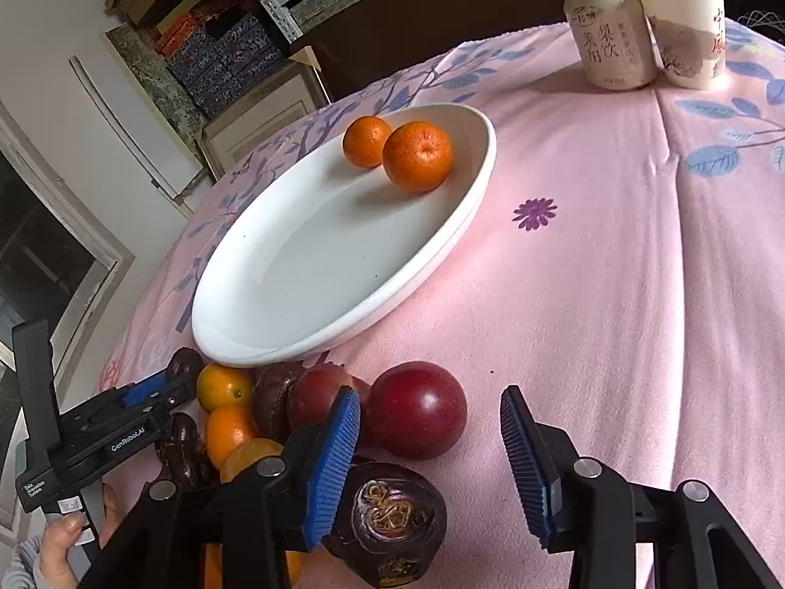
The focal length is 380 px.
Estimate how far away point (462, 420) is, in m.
0.135
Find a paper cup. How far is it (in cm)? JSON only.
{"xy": [697, 64], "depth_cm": 18.3}
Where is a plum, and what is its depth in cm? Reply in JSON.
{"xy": [416, 403], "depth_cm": 12.6}
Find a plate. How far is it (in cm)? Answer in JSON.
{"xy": [334, 245], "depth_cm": 26.5}
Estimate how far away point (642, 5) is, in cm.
18.2
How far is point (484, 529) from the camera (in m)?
0.117
